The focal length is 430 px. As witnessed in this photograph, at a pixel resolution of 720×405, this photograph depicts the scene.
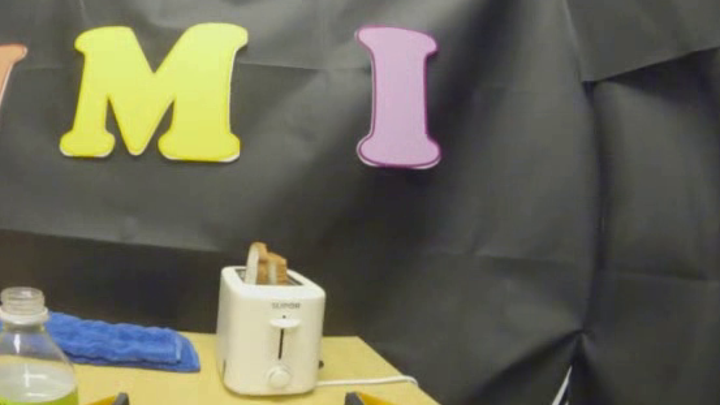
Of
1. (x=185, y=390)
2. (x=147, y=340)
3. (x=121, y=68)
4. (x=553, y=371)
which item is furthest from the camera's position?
(x=553, y=371)

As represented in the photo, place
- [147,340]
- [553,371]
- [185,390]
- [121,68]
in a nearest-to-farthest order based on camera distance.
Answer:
[185,390] → [147,340] → [121,68] → [553,371]

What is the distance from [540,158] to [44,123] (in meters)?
0.995

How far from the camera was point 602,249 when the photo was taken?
739 mm

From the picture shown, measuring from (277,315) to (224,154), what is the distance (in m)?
0.374

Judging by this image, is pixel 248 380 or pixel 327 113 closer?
pixel 248 380

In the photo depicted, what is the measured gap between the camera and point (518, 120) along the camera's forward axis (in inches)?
31.59

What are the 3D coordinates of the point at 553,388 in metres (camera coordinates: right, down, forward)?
(0.459, 0.438, 0.766)

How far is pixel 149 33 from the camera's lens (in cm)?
68.9

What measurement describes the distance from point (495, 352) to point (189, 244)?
25.34 inches

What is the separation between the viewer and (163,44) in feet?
2.281

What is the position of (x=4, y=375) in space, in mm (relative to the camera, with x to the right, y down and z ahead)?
(-196, 116, 155)

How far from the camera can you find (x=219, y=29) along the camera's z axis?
0.722 m

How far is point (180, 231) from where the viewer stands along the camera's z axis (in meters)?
0.686

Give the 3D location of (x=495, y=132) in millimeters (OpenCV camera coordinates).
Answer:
(280, -158, 807)

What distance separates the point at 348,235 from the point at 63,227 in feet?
1.760

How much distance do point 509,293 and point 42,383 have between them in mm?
787

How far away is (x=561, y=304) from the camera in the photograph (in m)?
0.775

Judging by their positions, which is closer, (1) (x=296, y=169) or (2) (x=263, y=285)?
(2) (x=263, y=285)

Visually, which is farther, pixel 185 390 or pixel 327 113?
pixel 327 113

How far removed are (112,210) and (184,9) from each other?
19.05 inches

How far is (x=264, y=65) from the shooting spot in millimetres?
739

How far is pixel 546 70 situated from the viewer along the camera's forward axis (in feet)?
2.638
